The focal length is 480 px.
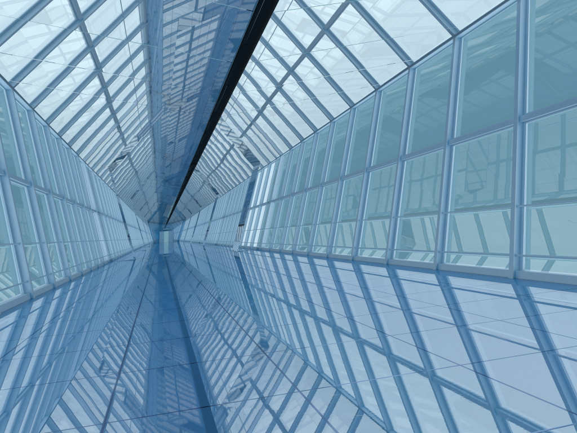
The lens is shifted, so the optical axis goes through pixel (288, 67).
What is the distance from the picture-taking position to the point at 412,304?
5.06m

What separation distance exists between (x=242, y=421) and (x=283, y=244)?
18038mm

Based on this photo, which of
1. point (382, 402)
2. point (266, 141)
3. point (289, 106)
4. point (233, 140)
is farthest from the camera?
point (266, 141)

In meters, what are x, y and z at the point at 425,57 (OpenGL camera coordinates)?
(3.23, 0.23, -11.22)

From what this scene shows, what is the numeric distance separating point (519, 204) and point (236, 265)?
8.46 m

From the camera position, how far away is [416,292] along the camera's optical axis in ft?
19.4

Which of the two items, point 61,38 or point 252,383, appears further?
point 61,38

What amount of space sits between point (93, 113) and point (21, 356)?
9316 mm

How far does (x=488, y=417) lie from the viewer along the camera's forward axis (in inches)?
83.1

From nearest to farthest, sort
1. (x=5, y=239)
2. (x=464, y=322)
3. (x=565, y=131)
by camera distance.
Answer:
(x=464, y=322)
(x=5, y=239)
(x=565, y=131)

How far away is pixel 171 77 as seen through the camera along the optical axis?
9157 mm

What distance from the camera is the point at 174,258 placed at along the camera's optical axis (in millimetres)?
20273

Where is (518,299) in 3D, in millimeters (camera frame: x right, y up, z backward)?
(2383, -2394, -4939)

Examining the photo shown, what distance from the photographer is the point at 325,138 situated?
36396 millimetres

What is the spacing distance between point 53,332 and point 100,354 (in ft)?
4.90

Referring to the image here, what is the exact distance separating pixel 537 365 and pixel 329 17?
4981 millimetres

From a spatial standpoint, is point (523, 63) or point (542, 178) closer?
point (523, 63)

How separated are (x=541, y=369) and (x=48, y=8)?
22.8 feet

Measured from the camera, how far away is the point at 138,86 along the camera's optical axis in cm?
998

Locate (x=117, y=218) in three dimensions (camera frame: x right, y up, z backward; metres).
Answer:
(-8.01, -7.05, -22.33)

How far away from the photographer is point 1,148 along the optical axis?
29.8 ft

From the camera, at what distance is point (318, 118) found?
16.0 metres

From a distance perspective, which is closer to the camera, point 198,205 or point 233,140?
point 233,140
